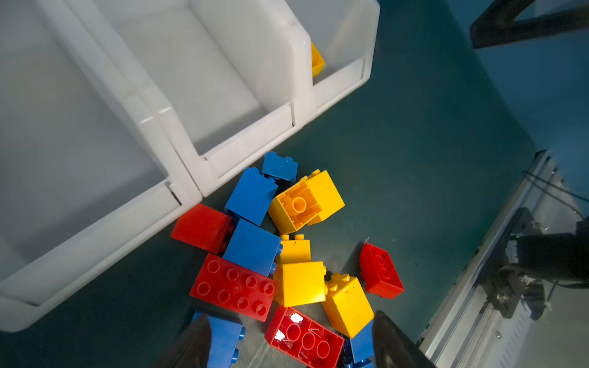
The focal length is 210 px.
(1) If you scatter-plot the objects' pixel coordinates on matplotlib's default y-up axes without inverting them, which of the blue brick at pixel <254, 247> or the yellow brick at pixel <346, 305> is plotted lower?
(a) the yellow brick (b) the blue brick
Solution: (b) the blue brick
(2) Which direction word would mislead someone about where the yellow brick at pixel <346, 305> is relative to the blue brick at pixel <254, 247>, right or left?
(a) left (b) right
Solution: (a) left
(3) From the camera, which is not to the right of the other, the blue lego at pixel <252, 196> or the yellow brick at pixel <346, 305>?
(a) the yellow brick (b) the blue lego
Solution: (b) the blue lego
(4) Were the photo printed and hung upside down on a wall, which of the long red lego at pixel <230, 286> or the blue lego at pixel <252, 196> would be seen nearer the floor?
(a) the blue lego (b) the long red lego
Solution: (a) the blue lego
